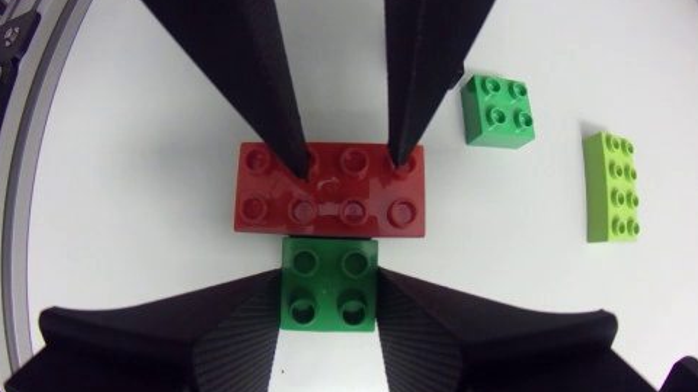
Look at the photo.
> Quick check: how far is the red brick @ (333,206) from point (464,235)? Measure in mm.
79
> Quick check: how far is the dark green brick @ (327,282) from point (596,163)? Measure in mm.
165
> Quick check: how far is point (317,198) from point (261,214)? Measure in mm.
19
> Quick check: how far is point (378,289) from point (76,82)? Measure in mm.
216
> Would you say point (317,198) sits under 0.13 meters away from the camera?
Yes.
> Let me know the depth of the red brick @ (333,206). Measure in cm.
10.3
